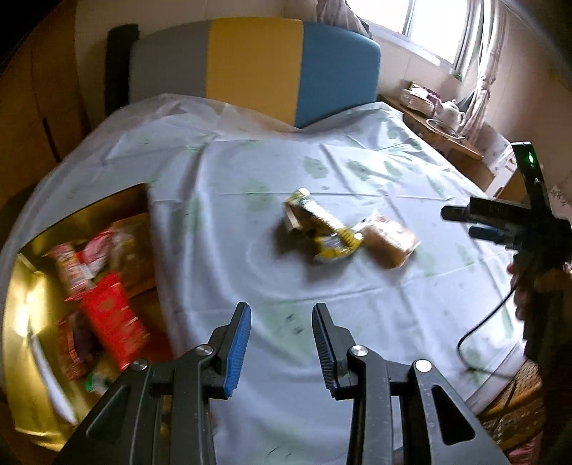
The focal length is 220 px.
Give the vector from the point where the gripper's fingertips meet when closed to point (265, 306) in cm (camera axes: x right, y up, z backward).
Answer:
(-1.5, -2.1, -8.1)

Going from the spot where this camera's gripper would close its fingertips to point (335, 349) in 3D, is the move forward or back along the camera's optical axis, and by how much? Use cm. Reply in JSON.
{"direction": "back", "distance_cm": 5.2}

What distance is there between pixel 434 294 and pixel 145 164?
0.522 metres

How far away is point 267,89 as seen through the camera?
71.8 centimetres

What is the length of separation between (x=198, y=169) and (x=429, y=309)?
1.296 ft

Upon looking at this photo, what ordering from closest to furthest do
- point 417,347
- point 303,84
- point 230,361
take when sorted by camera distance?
point 230,361, point 417,347, point 303,84

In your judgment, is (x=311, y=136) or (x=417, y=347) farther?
(x=311, y=136)

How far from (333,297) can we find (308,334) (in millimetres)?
50

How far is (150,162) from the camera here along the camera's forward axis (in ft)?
1.107

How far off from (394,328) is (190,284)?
0.226m

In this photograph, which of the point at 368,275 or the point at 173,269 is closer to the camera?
the point at 173,269

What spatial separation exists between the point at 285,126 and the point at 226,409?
925mm

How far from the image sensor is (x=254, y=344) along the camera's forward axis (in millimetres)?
186

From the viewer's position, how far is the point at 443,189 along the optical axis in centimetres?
41.4

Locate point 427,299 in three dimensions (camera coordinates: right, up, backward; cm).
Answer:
(19.3, -6.5, -23.7)

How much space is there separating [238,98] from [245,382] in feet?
3.081

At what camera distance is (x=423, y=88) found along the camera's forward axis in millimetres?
794

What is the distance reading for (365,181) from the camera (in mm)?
370

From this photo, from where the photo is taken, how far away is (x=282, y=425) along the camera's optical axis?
14.4 cm

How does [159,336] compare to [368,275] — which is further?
[368,275]

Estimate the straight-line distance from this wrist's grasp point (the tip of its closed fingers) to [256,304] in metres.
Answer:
0.086

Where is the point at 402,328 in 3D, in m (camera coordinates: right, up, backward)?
(0.137, -0.088, -0.211)

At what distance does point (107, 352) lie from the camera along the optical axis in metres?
0.139

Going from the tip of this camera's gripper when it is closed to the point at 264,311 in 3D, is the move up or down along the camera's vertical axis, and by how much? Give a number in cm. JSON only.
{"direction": "down", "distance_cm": 2.5}

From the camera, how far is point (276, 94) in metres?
0.739

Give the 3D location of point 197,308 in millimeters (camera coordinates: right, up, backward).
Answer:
(-81, -57, -199)

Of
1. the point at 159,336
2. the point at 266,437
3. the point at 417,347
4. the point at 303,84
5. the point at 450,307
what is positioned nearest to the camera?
the point at 266,437
